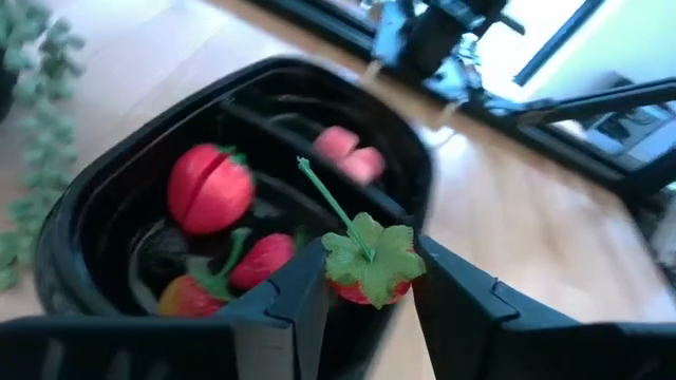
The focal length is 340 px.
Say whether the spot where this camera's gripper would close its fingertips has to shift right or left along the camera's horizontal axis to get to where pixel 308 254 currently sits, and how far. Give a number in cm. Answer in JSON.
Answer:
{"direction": "left", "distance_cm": 1.8}

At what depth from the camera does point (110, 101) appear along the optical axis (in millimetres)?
227

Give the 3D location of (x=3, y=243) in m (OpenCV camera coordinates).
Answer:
(-0.148, 0.022, 0.149)

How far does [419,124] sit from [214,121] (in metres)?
0.24

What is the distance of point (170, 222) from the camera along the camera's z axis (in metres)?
0.18

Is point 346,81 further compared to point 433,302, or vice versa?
point 346,81

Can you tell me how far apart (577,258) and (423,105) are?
0.23 metres

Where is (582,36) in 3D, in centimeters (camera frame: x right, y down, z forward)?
(184.0, -119.7, 257.6)

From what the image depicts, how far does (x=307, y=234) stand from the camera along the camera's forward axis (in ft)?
0.72

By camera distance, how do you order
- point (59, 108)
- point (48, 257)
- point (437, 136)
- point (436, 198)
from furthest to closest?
point (437, 136)
point (436, 198)
point (59, 108)
point (48, 257)

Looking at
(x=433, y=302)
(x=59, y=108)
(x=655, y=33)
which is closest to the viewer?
(x=433, y=302)

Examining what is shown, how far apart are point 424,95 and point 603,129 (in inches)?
126.58

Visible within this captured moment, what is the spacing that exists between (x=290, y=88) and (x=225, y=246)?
0.450 feet

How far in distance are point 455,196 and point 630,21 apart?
10.364 ft

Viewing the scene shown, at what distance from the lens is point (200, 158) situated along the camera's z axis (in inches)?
7.04

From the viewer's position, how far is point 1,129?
0.608 feet

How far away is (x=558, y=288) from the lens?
11.88 inches

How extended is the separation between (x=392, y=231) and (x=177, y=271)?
0.391 ft

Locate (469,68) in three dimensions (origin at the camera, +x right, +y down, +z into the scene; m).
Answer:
(0.169, -0.165, 0.449)

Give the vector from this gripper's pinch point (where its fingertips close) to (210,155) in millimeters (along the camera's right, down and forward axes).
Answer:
(-79, -39, 70)

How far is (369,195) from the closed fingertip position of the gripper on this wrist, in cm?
10.9

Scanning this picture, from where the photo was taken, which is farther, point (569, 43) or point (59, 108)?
point (569, 43)

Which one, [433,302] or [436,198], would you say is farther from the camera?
[436,198]

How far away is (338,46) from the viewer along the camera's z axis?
1.314 ft

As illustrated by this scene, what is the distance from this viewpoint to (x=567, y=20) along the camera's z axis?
8.692ft

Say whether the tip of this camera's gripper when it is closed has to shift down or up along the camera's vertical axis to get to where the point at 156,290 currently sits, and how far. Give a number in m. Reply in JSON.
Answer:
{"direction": "down", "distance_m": 0.027}

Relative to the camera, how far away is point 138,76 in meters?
0.25
